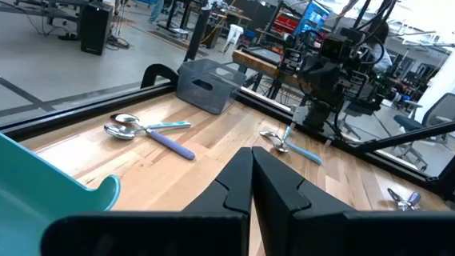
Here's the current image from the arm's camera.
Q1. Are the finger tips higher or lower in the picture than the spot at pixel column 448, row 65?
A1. Lower.

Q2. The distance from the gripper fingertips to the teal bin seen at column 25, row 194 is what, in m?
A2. Approximately 0.260 m.

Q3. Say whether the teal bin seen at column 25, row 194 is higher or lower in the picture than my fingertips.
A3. Lower.

